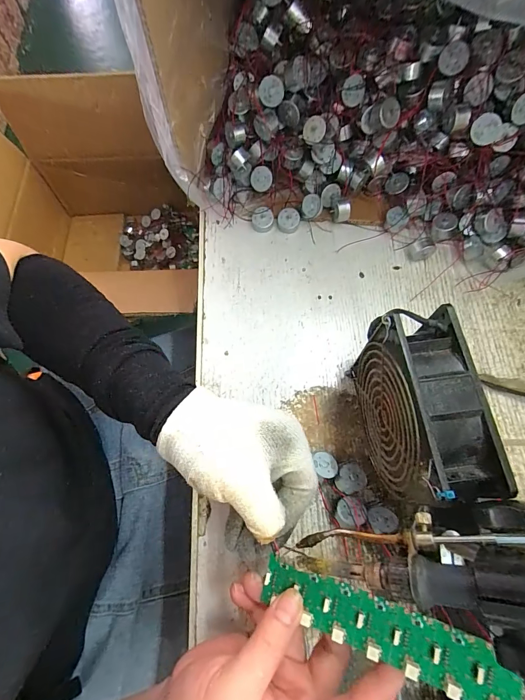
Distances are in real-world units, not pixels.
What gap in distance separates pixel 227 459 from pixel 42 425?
23.6 centimetres

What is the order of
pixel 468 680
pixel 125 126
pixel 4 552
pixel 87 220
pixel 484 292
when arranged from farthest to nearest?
pixel 87 220
pixel 125 126
pixel 484 292
pixel 4 552
pixel 468 680

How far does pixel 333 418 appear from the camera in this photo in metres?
0.320

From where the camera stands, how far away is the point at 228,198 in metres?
0.384

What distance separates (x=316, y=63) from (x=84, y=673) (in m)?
0.632

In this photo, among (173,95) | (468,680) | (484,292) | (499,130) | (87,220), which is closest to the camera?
(468,680)

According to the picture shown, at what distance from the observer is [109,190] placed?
73.0cm

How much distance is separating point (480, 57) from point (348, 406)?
0.321 metres

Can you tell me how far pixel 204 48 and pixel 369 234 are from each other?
226 mm

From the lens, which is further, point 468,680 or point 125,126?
point 125,126

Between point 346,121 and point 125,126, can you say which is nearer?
point 346,121

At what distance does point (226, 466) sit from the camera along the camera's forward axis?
0.204 meters

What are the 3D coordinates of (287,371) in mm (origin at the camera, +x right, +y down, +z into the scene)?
(24, 22, 336)

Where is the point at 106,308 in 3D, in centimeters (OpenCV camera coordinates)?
(-14.4, -3.8, 31.6)

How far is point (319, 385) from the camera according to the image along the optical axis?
332 mm

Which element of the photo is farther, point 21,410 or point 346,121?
point 346,121

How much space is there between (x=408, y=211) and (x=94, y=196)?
656 mm

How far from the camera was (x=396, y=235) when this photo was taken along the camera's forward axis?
0.382 m

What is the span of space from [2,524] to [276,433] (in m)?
0.228

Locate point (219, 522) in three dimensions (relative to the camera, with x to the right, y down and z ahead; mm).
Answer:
(-37, 148, 287)

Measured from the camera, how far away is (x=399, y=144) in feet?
1.155

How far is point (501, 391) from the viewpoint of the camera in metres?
0.325

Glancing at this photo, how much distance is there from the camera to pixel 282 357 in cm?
34.0
